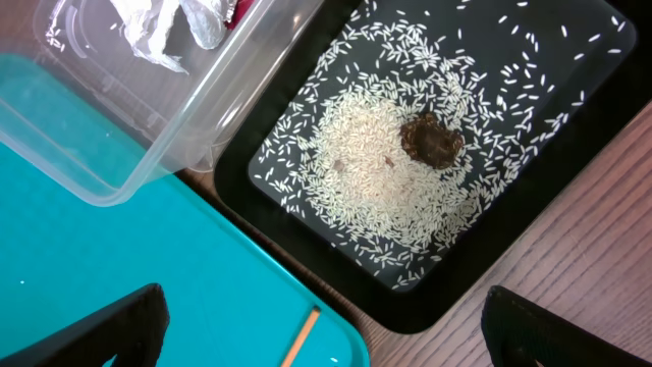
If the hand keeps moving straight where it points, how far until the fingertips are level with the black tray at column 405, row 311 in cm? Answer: Around 12 cm forward.
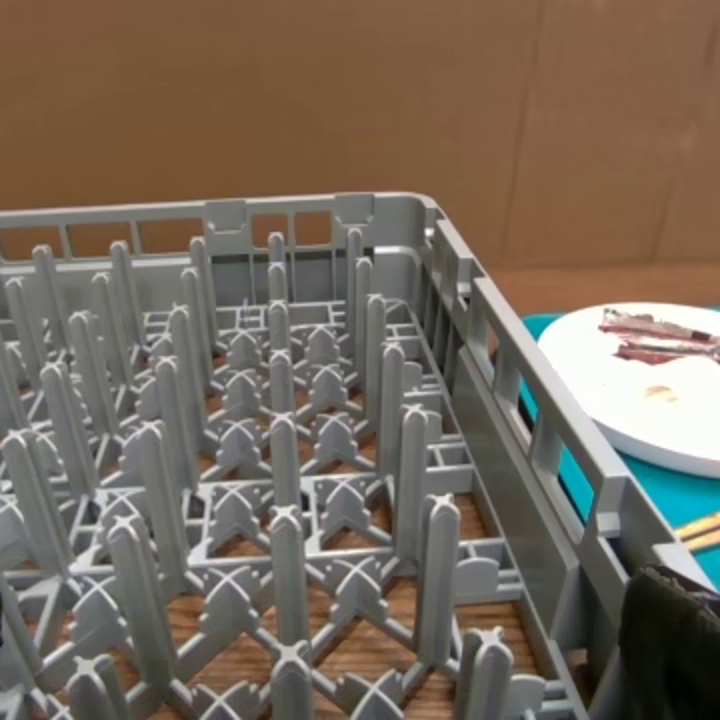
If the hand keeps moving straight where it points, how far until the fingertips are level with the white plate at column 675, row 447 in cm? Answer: Around 22 cm forward.
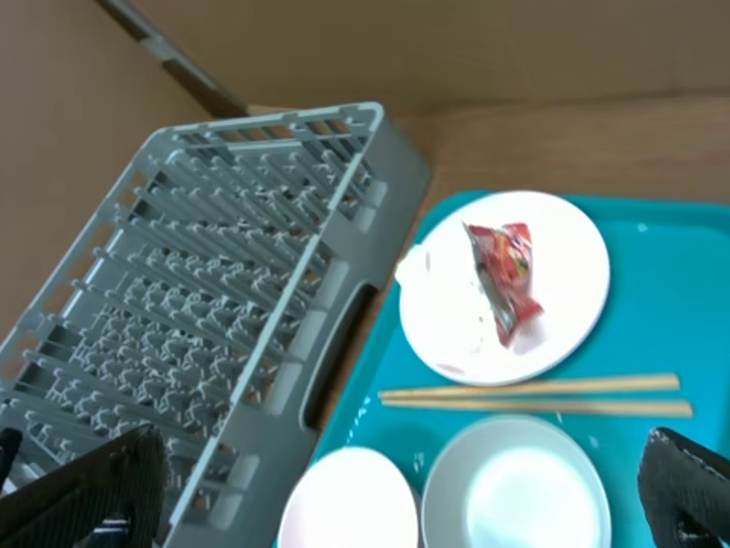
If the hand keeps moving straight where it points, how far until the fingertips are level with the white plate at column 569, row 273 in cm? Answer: Around 30 cm forward.
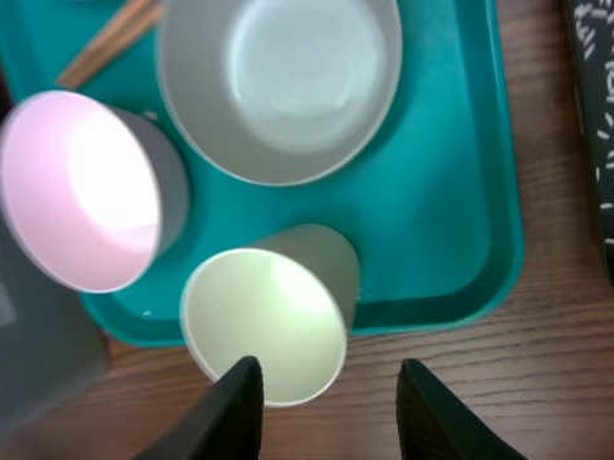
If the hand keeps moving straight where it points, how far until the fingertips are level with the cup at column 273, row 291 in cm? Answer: Around 12 cm forward.
